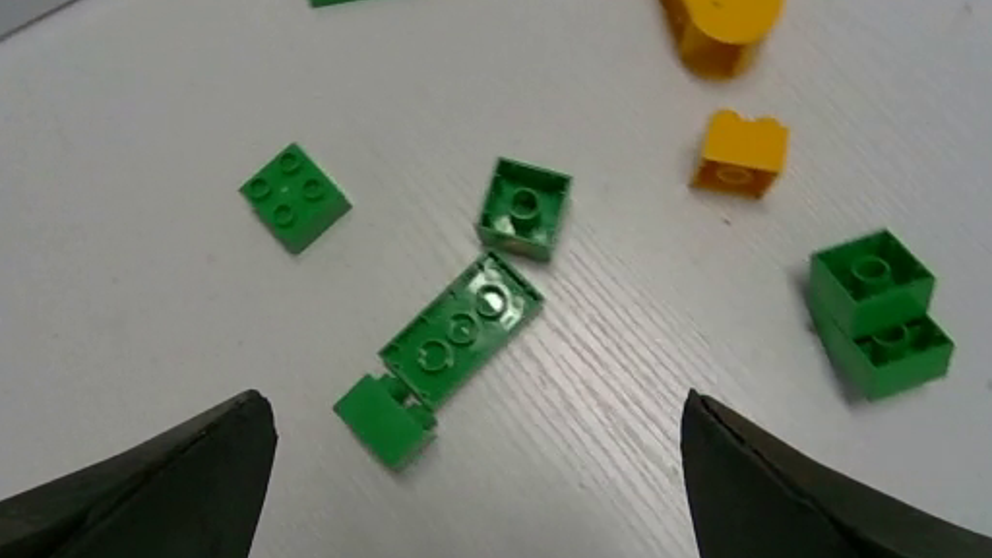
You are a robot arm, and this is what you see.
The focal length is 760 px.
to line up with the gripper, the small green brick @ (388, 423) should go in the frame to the right.
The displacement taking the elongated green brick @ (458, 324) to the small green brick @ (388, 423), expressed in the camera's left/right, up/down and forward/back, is 24 mm left, 37 mm down and 29 mm back.
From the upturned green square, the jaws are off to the left as seen in the photo.
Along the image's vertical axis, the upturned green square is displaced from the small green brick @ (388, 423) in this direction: up.
